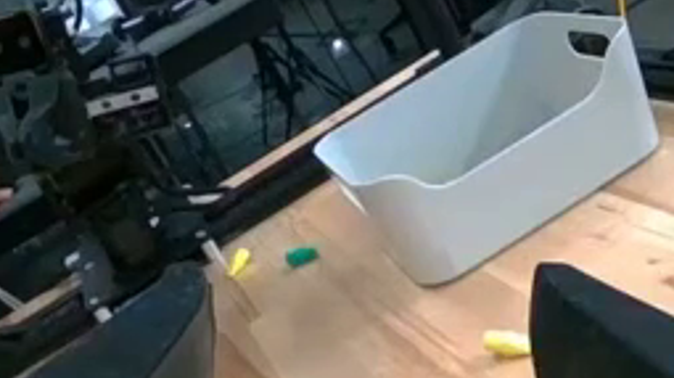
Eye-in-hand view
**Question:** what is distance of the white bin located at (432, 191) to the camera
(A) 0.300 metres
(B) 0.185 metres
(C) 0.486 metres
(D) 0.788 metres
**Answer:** (C)

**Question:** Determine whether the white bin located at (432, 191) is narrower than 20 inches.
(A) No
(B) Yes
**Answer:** (B)

